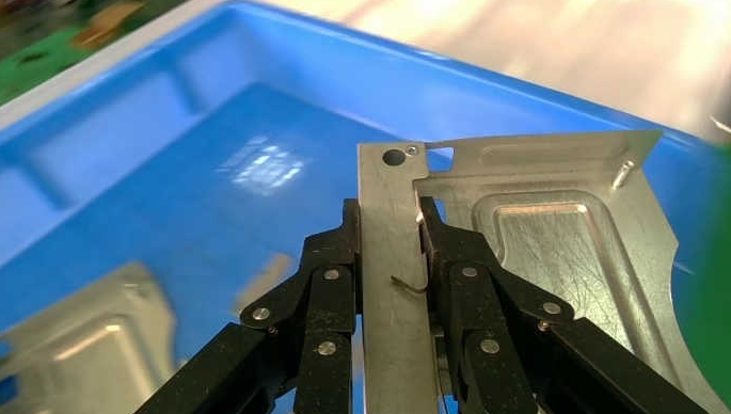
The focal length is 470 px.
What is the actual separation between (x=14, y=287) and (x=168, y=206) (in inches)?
3.92

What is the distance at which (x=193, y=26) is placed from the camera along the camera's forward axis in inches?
13.13

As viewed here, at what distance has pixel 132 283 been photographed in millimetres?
269

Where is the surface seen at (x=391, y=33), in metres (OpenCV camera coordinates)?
(0.025, -0.171, 0.457)

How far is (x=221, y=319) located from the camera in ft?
0.847

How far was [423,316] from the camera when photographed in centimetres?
13.4

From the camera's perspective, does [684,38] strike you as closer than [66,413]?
No

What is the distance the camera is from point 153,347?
24.6 centimetres

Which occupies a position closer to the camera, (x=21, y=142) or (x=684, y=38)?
(x=21, y=142)

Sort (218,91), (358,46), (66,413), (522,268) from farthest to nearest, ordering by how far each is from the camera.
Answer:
1. (218,91)
2. (358,46)
3. (66,413)
4. (522,268)

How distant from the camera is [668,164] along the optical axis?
0.238 m

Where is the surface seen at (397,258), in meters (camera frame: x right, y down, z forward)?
(0.010, 0.016, 0.145)

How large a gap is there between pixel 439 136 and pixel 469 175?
0.482 ft

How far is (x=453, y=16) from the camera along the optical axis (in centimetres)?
47.1

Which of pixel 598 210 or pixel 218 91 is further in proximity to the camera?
pixel 218 91

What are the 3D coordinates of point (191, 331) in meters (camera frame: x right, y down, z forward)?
(-0.096, 0.069, 0.254)

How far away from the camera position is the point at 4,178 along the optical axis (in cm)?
26.8

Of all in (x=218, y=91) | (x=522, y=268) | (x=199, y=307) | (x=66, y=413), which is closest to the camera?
(x=522, y=268)

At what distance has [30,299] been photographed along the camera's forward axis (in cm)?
26.8

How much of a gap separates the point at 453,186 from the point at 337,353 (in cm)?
10.9

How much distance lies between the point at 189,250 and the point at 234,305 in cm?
5.2

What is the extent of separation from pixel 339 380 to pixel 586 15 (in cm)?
47.2

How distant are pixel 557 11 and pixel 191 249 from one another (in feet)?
1.336
